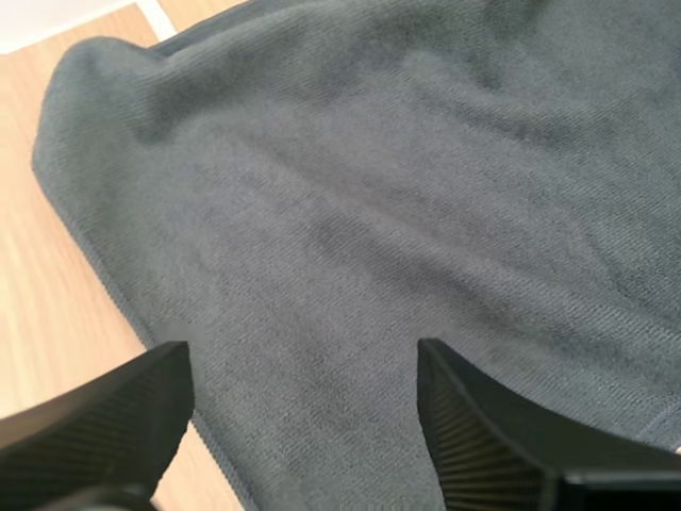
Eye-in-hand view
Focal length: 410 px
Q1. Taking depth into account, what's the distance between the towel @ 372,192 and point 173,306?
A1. 12.2 centimeters

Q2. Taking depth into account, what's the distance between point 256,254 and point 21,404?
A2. 13.3 centimeters

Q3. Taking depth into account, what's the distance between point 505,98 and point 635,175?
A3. 8.8 centimeters

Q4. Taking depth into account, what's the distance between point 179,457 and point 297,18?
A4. 25.8 centimeters

